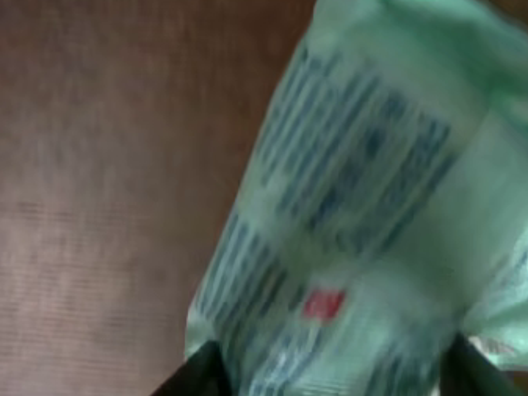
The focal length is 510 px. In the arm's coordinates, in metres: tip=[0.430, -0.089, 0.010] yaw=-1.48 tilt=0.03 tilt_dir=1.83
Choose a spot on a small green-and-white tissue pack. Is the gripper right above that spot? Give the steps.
Small green-and-white tissue pack: pixel (444, 215)
Where the gripper would land: (334, 363)
Error right in the image ≈ 0.017 m
Error up in the image ≈ 0.034 m
Image right, in the arm's axes = (cos(yaw), sin(yaw)) = (cos(-1.48), sin(-1.48)) = (0.091, -0.996)
Image up, in the arm's axes = (-sin(yaw), cos(yaw)) = (0.996, 0.091)
Move = error right · image right + error up · image up = 0.017 · (0.091, -0.996) + 0.034 · (0.996, 0.091) = (0.035, -0.014) m
Target = tip + move = (0.430, -0.089) + (0.035, -0.014) = (0.465, -0.103) m
Distance to move = √(0.035² + (-0.014)²) = 0.038 m
Lined up (within 0.02 m)? 0.038 ≥ 0.02, so no
